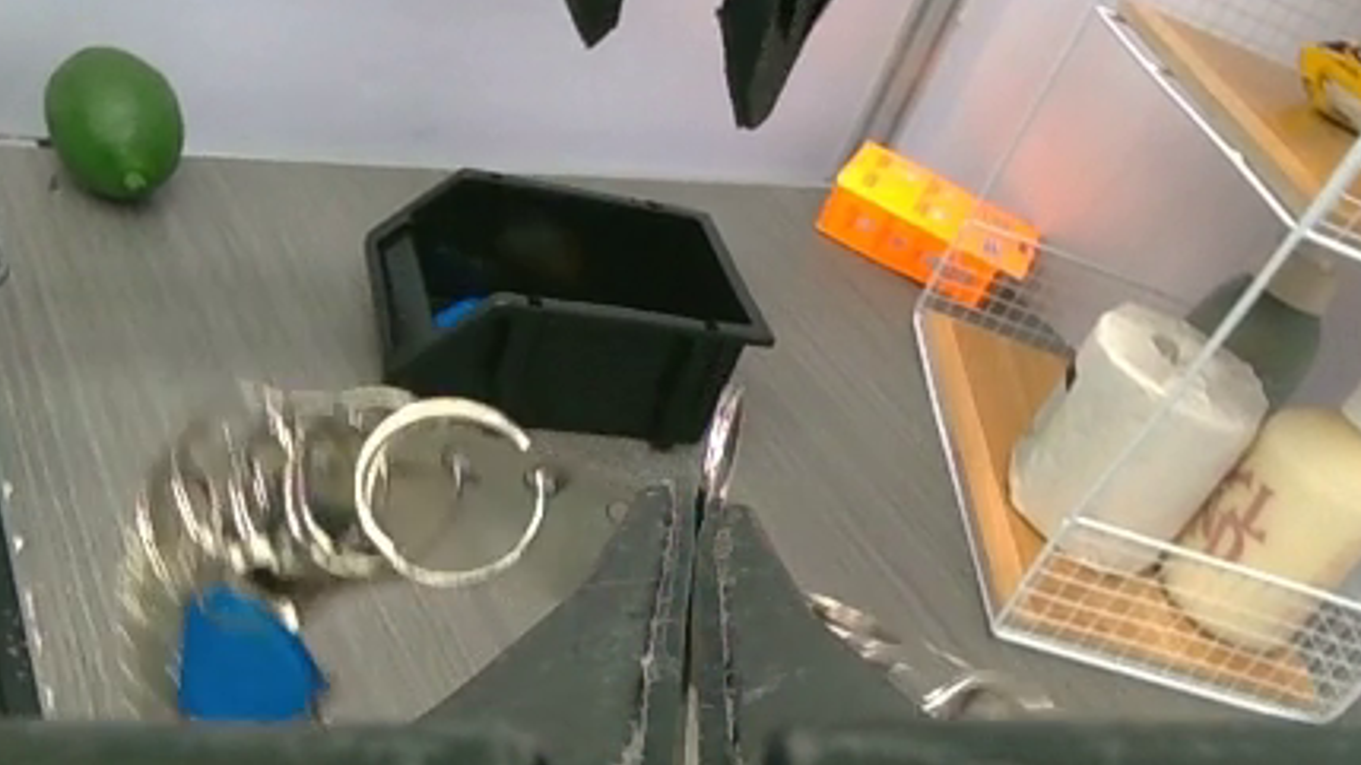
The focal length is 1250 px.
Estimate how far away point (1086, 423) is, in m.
0.64
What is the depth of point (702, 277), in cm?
66.7
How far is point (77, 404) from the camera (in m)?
0.52
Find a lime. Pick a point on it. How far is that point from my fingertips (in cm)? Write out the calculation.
Where the fingertips would meet: pixel (691, 527), depth: about 14.9 cm
Lime: pixel (109, 119), depth: about 60.6 cm
Forward = object depth - fingertip depth = 60.6 - 14.9 = 45.7 cm
Right of the fingertips: about -29.5 cm
Down from the fingertips: about -14.4 cm
Distance = sqrt(forward^2 + right^2 + down^2) = sqrt(45.7^2 + (-29.5)^2 + (-14.4)^2) = 56.3 cm
